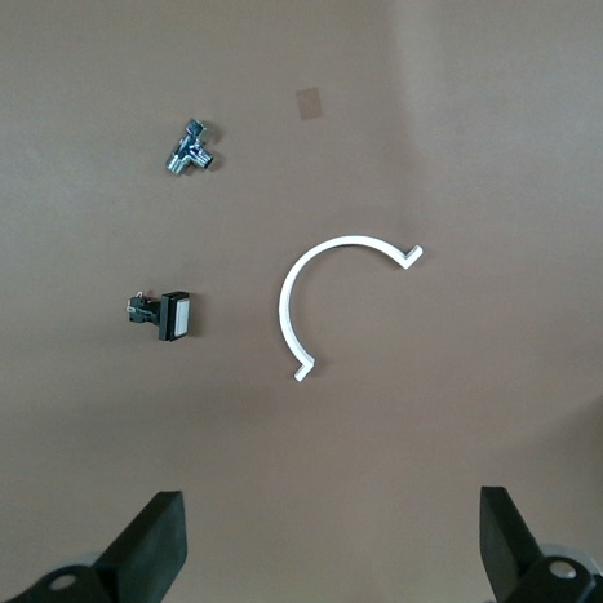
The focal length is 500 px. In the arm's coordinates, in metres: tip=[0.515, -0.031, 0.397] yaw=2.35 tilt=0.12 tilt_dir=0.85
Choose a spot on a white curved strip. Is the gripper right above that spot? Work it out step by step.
White curved strip: pixel (364, 240)
Where the gripper would land: (354, 291)
Error right in the image ≈ 0.012 m
Error up in the image ≈ 0.057 m
Image right, in the arm's axes = (cos(yaw), sin(yaw)) = (cos(2.35), sin(2.35)) = (-0.703, 0.711)
Image up, in the arm's axes = (-sin(yaw), cos(yaw)) = (-0.711, -0.703)
Move = error right · image right + error up · image up = 0.012 · (-0.703, 0.711) + 0.057 · (-0.711, -0.703) = (-0.049, -0.032) m
Target = tip + move = (0.515, -0.031) + (-0.049, -0.032) = (0.466, -0.063) m
Distance to move = √((-0.049)² + (-0.032)²) = 0.059 m
Lined up (within 0.02 m)? 0.059 ≥ 0.02, so no
